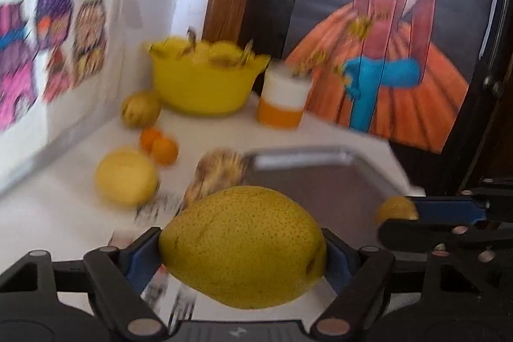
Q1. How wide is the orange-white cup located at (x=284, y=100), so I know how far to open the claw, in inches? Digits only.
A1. 2.9

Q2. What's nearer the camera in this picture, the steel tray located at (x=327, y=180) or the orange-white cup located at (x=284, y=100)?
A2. steel tray

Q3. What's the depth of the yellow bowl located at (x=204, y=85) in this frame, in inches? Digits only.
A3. 18.4

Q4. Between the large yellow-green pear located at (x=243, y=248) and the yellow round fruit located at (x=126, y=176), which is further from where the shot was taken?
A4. yellow round fruit

